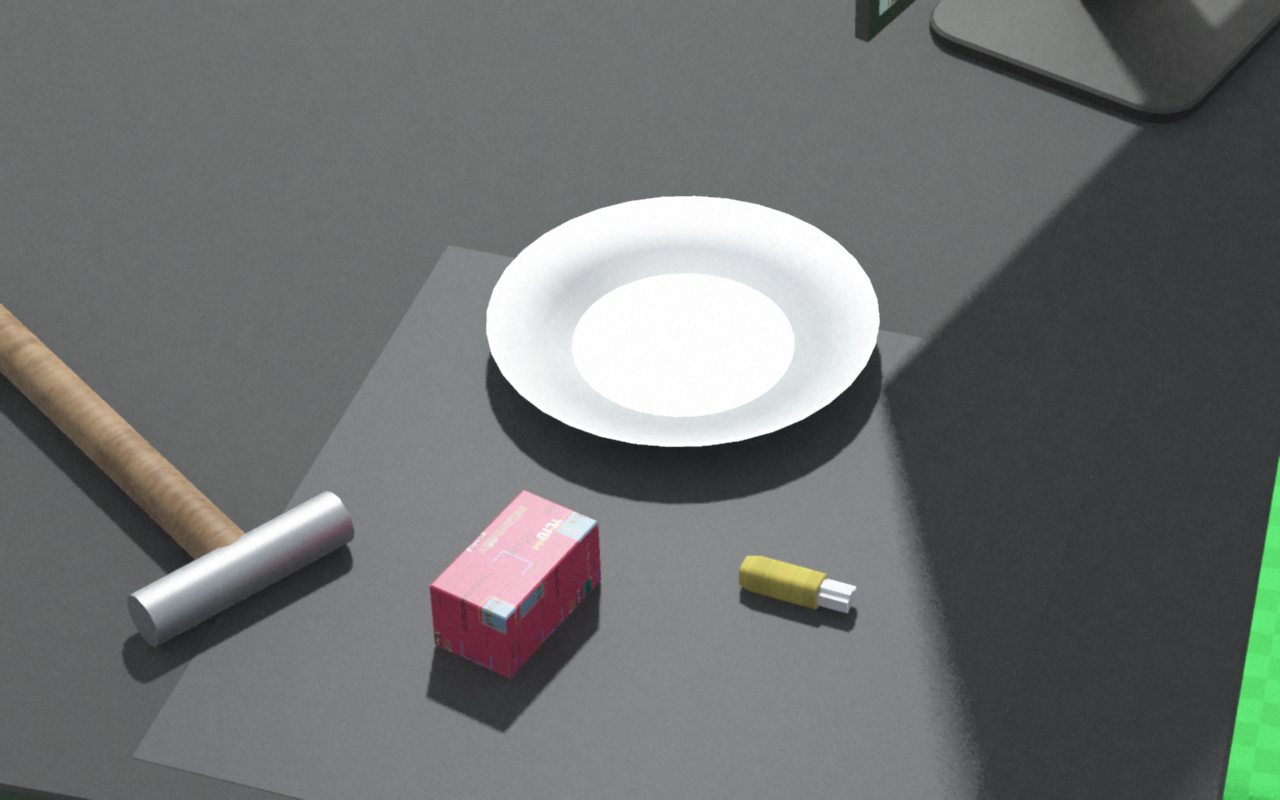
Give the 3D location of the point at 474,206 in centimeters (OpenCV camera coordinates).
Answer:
(-8.9, -10.4, 180.7)

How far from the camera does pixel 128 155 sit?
1.850 meters

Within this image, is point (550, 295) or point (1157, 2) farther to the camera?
point (1157, 2)

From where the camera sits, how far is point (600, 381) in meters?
1.688

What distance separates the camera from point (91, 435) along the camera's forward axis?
1639 millimetres

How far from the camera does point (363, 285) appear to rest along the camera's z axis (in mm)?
1758

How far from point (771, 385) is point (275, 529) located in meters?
0.268

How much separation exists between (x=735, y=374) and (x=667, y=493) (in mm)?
90

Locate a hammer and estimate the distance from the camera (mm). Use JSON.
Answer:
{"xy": [171, 501], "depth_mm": 1599}

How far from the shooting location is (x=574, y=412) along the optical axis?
165.0 cm

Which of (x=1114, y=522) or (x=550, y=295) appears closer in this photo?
(x=1114, y=522)

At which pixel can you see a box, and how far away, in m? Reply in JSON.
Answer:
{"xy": [516, 583], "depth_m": 1.529}

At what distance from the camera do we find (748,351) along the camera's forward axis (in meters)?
1.703

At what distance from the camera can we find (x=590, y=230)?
5.766ft

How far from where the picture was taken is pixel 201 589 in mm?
1554

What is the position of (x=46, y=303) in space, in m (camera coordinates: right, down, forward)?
(-0.310, -0.050, 1.753)

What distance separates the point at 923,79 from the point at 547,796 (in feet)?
1.882

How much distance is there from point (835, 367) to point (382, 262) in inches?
10.23
